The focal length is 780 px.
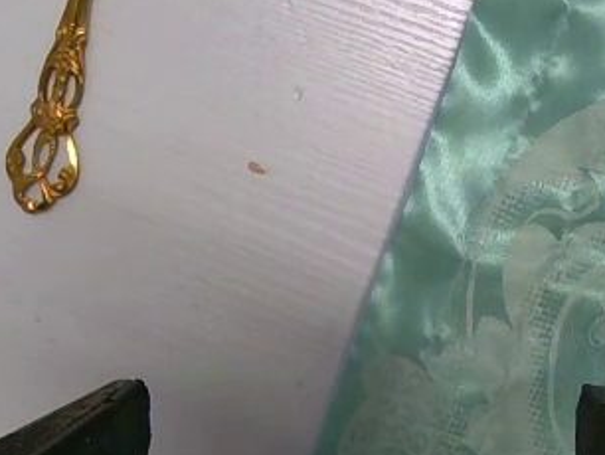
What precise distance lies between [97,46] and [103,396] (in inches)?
6.97

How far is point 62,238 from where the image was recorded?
0.955 feet

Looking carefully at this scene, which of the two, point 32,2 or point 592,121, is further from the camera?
point 32,2

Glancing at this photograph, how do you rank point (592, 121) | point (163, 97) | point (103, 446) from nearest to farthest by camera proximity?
point (103, 446)
point (592, 121)
point (163, 97)

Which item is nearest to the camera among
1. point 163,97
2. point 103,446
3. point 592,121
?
point 103,446

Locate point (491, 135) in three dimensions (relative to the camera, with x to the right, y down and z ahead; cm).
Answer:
(6.5, -3.1, 26.6)

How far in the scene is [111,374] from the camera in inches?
11.58

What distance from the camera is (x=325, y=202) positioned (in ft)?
0.91

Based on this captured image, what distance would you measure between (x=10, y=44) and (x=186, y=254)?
93 mm

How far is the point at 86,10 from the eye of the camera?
11.06 inches

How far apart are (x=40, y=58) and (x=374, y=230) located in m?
0.13

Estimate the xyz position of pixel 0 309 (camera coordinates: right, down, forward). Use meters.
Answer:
(-0.110, 0.031, 0.297)

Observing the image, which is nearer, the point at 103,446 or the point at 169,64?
the point at 103,446

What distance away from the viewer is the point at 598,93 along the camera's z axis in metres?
0.26

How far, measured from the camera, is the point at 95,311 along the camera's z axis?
292mm

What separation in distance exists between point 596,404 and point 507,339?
14.5 cm

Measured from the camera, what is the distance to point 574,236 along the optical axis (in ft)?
0.87

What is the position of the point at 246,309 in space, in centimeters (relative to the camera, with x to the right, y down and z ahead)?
(-2.0, 3.0, 28.5)

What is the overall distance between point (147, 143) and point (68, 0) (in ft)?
0.17

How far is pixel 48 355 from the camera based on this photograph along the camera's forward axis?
0.973ft

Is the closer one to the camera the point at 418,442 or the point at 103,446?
the point at 103,446

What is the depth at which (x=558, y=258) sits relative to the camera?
0.27 meters

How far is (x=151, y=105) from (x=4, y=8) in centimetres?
5.9
